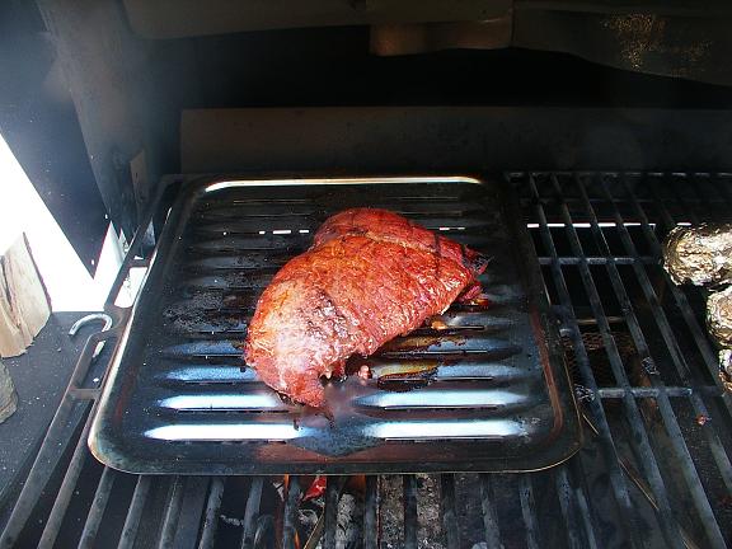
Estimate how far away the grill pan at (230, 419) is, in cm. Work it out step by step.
Edges: (87, 440), (581, 431)
Physical span ≈ 41.8 cm
Span in the image = √((581 − 87)² + (440 − 431)²) = 494 px
Focal length ≈ 780 px
Depth = focal length × physical span / span in the image = 780 × 41.8 / 494 = 66.0 cm
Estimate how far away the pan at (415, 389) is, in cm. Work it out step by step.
Edges: (87, 439), (581, 430)
Physical span ≈ 41.7 cm
Span in the image = √((581 − 87)² + (439 − 430)²) = 494 px
Depth = focal length × physical span / span in the image = 780 × 41.7 / 494 = 65.8 cm
